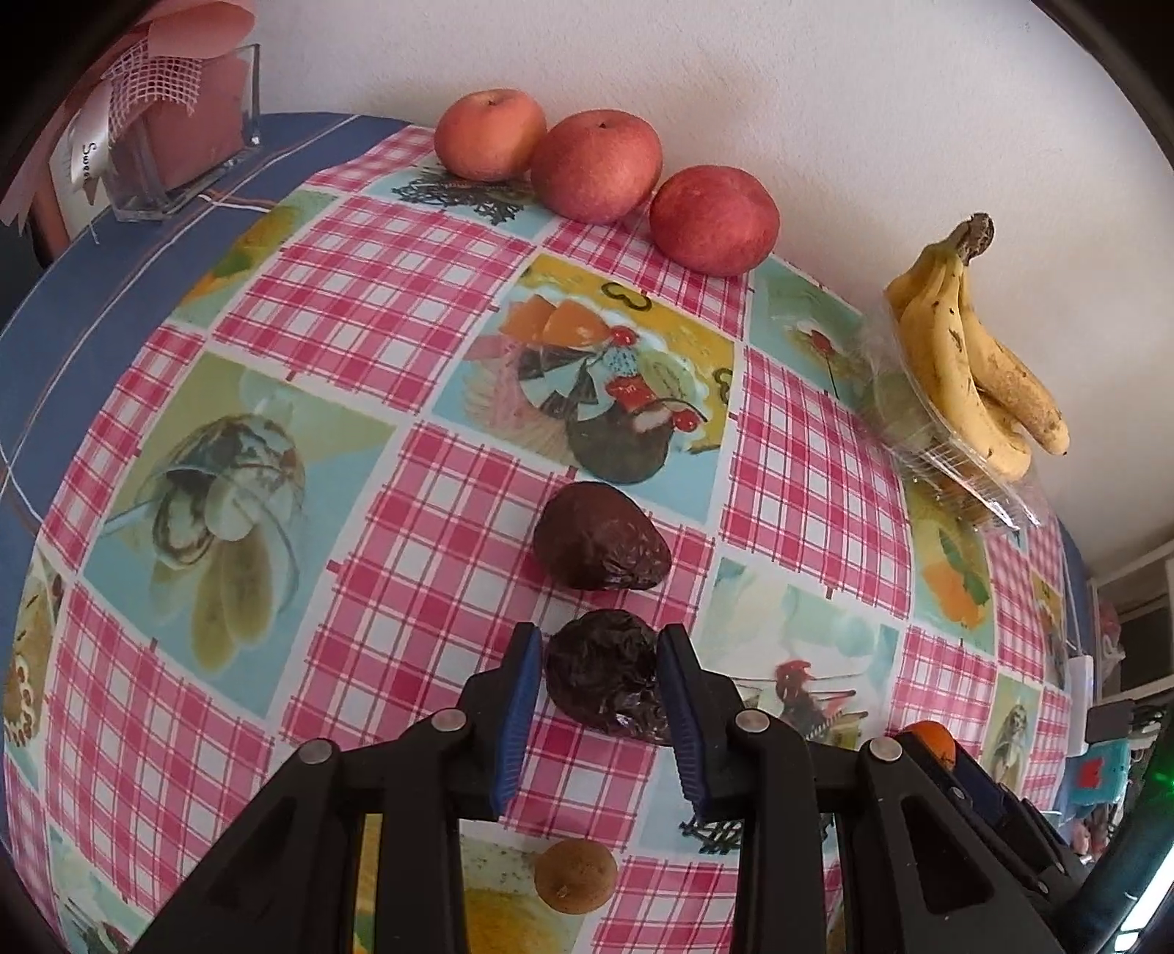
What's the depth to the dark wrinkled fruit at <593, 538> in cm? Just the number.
13.1

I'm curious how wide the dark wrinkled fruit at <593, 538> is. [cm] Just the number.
4.0

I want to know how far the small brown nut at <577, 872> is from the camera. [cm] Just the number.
10.2

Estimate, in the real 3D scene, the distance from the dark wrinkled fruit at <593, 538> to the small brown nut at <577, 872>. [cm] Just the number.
10.2

